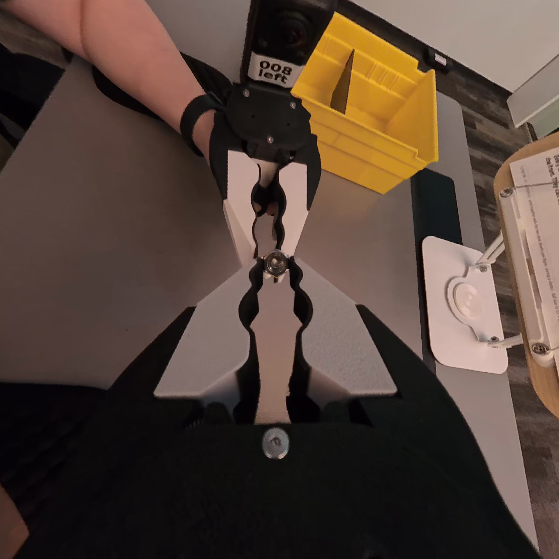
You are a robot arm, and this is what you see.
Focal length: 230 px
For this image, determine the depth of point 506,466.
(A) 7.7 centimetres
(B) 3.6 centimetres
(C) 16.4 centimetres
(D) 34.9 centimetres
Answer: (D)
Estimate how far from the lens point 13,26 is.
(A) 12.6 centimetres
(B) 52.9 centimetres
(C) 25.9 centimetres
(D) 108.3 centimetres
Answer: (D)
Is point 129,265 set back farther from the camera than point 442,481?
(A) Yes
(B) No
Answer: (A)
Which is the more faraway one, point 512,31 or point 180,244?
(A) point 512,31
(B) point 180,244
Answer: (A)
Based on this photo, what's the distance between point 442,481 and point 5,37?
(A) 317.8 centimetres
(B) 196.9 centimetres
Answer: (B)
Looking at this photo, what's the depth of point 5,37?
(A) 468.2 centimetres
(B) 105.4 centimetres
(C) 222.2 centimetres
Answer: (B)
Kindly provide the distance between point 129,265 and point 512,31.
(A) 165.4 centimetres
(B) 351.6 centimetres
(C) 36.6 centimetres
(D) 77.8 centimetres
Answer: (B)
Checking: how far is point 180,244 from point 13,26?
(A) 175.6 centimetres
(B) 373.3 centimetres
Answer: (A)
